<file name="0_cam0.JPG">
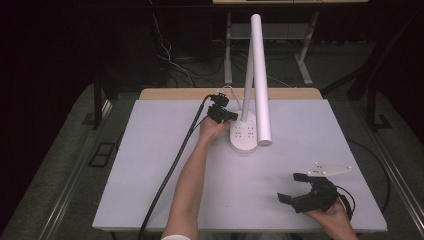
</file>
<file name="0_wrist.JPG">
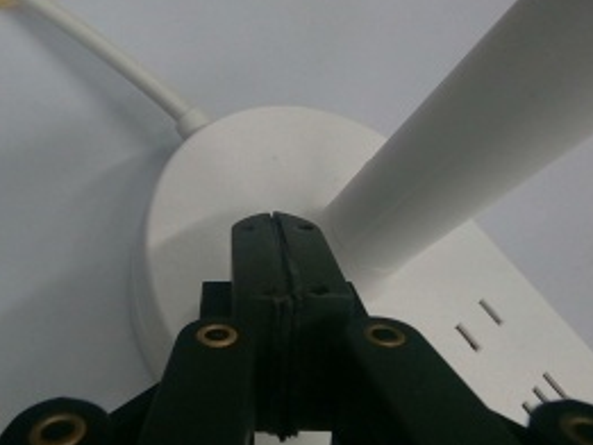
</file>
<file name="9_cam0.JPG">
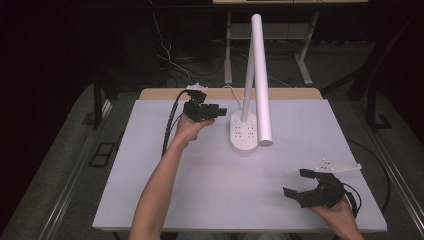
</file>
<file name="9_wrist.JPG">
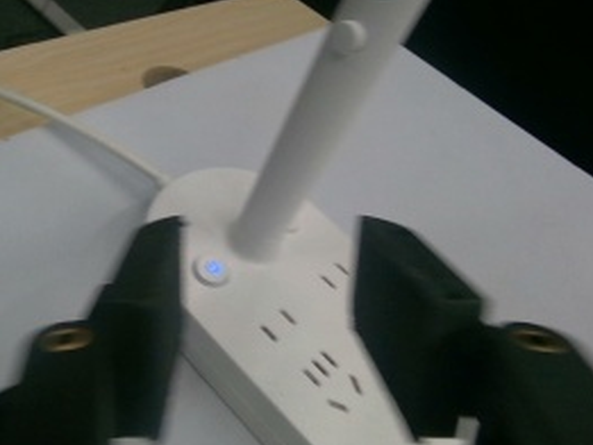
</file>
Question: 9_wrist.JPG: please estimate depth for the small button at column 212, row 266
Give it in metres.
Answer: 0.211 meters

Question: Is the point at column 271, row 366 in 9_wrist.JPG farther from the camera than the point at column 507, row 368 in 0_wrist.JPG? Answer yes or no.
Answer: yes

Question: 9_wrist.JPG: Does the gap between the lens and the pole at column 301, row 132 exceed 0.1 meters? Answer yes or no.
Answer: yes

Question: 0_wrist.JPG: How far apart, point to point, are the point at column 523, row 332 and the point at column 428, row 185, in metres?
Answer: 0.074 meters

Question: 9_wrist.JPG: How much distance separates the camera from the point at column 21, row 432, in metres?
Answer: 0.048 meters

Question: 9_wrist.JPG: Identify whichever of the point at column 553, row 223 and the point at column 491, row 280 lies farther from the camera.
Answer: the point at column 553, row 223

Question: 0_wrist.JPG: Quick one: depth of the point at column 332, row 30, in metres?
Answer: 0.231 meters

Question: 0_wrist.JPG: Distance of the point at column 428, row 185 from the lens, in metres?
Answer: 0.093 meters

